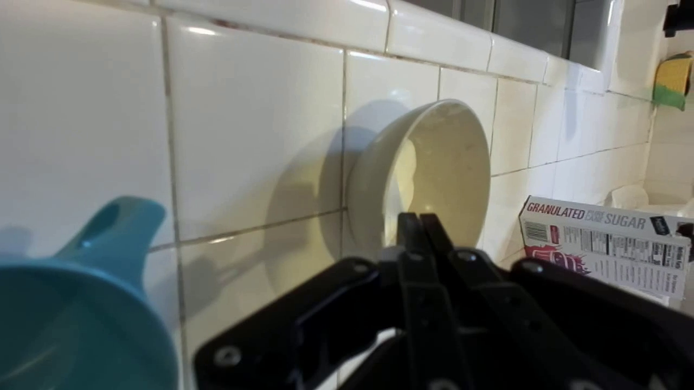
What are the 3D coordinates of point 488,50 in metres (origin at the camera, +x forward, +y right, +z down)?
(0.377, 0.133, -0.137)

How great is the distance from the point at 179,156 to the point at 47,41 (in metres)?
0.063

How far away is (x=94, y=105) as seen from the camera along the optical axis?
0.513 feet

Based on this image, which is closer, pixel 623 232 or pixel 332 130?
pixel 332 130

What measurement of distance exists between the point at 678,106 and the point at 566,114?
0.729 m

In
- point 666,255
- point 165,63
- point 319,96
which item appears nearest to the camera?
point 165,63

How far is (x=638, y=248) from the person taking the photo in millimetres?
432

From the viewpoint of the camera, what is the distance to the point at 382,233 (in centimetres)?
20.5

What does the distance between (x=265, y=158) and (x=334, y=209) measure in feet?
0.211

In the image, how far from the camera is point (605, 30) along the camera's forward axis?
2.207 feet

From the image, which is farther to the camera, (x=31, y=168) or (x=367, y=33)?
(x=367, y=33)

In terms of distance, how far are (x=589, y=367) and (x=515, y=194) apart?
44.2cm

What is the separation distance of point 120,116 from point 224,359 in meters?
0.124

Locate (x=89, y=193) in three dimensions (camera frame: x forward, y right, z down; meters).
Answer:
(0.160, -0.104, -0.001)

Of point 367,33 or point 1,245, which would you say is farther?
point 367,33

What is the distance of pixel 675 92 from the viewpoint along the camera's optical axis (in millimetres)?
1025

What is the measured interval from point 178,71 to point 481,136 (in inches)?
7.45

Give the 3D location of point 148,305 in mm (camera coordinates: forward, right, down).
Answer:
(120, -60, 33)

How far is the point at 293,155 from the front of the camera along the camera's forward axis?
231mm

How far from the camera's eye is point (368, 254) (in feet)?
0.749

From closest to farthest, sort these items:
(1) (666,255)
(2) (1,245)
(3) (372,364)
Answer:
(3) (372,364), (2) (1,245), (1) (666,255)

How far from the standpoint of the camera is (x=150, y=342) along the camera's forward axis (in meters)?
0.129

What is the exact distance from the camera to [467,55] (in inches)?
13.80
